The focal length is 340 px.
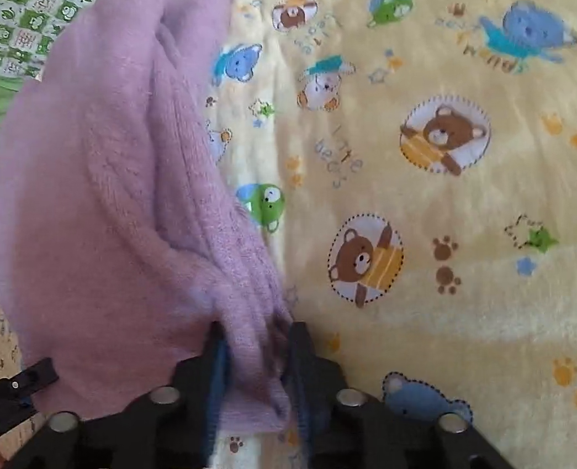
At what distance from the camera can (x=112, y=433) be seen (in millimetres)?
61

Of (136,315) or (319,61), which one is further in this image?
(319,61)

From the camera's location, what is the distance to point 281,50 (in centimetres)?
16.4

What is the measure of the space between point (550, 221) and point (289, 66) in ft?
0.45

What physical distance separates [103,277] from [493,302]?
13.7cm

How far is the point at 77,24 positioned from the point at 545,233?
0.25m

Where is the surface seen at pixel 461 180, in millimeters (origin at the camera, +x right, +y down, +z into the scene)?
(50, -16, 89)

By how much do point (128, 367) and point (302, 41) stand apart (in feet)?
0.58

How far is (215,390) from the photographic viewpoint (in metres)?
0.09

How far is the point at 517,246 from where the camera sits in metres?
0.07

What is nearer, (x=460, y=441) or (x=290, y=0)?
(x=460, y=441)

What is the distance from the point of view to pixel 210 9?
0.17 metres

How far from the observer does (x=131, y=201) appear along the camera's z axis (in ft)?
0.39

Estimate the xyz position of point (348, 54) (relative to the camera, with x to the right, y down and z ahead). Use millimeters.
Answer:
(28, -78, 133)

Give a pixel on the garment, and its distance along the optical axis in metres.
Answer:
[107, 189], 0.118 metres

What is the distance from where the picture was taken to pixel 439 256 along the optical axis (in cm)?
8.8

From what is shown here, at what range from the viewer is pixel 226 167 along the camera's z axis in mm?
166

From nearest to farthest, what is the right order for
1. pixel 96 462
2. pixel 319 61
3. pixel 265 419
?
pixel 96 462 → pixel 265 419 → pixel 319 61
